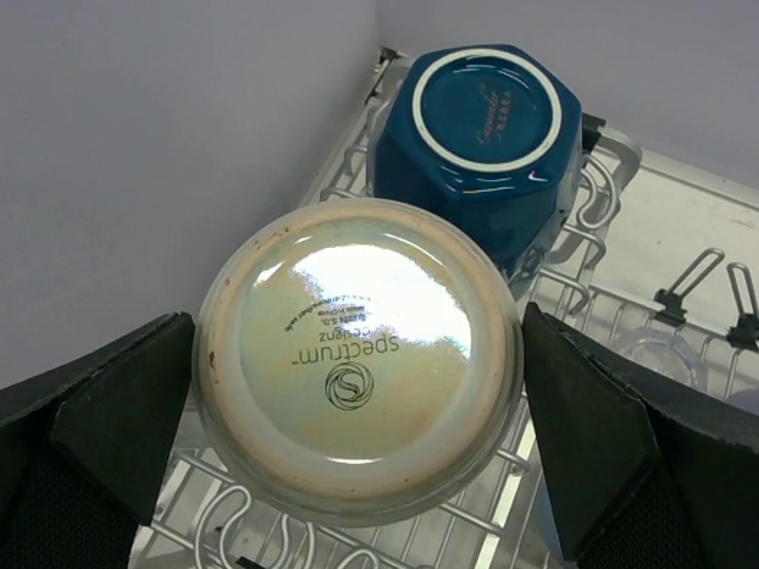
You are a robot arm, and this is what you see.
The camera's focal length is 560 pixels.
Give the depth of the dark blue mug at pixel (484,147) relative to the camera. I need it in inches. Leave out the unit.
6.7
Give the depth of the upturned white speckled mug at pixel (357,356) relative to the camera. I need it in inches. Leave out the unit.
5.2
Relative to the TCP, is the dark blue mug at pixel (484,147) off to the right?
Yep
